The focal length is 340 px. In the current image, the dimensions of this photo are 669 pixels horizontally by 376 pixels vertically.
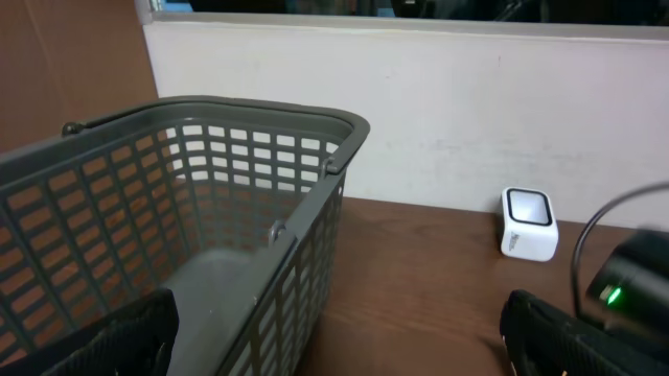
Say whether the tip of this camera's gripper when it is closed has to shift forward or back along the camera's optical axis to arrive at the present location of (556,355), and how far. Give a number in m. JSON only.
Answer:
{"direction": "back", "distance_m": 0.023}

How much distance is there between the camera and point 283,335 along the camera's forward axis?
0.920 ft

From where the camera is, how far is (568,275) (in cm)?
57.9

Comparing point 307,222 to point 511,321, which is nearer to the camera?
point 511,321

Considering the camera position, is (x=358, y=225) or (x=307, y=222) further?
(x=358, y=225)

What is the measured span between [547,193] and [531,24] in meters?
0.34

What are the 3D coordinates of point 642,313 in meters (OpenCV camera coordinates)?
(0.213, 0.088, 0.235)

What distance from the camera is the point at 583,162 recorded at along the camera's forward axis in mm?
663

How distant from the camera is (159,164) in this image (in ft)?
1.47

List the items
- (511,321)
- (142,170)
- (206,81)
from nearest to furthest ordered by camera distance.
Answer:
(511,321) < (142,170) < (206,81)

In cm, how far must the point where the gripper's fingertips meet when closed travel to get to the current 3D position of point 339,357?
39.2

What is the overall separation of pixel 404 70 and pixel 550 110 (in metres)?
0.28

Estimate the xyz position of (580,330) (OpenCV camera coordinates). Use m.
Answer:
(0.049, 0.029, 0.067)

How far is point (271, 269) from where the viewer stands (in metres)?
0.18

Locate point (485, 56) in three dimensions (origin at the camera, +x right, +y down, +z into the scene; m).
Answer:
(0.268, -0.239, 0.610)

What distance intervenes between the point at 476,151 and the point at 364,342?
0.45m

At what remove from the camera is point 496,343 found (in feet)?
1.52

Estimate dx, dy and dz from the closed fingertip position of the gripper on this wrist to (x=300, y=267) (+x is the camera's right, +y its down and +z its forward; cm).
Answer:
(-2.8, 2.9, 17.4)

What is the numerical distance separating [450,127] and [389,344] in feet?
1.42

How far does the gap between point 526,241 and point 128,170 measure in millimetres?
629

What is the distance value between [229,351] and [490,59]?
25.36 inches

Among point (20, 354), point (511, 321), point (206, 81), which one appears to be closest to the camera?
point (511, 321)

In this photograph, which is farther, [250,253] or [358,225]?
[358,225]

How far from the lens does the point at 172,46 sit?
2.334 feet

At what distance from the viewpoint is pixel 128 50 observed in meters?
0.66

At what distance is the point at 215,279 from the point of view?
52.6 cm

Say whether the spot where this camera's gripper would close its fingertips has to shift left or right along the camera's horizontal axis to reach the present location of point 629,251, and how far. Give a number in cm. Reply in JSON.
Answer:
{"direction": "right", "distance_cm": 21.0}
